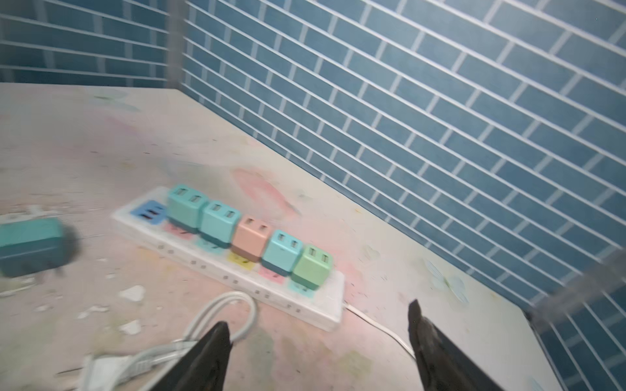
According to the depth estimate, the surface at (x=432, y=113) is 50.1 cm from the camera.
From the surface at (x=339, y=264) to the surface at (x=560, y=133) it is 49.9 cm.
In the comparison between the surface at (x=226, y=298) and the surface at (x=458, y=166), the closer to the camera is the surface at (x=226, y=298).
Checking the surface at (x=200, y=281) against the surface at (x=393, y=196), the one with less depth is the surface at (x=200, y=281).
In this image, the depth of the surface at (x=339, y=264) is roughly 39.9 cm.
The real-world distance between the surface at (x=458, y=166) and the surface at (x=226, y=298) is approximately 54.4 cm.
